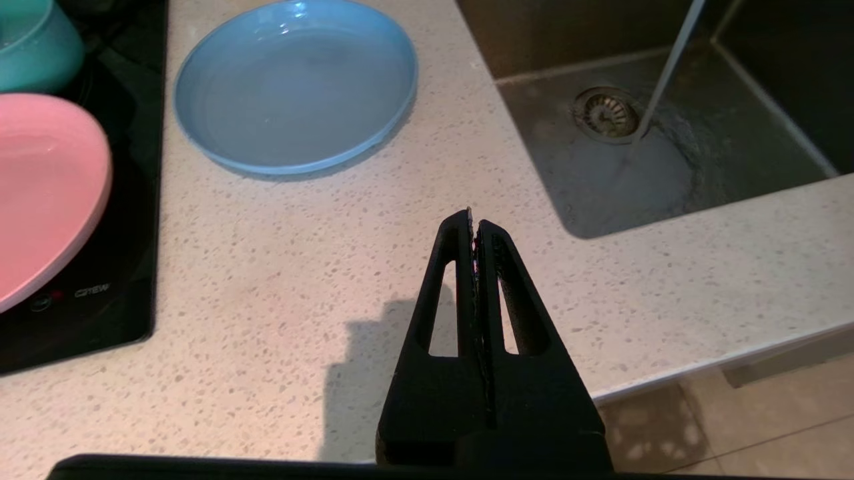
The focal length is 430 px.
<question>Does a 40 mm opening suffice to grasp the drain strainer near <606, 109> across its width? Return a boolean.</question>
<answer>false</answer>
<question>Which one is less deep in the scene, the black cooktop near <87, 314> or the drain strainer near <606, 109>?</question>
<answer>The black cooktop is closer to the camera.</answer>
<question>Work out how far the teal bowl near <40, 37> is from the camera's viewpoint.</question>
<answer>Approximately 333 mm.</answer>
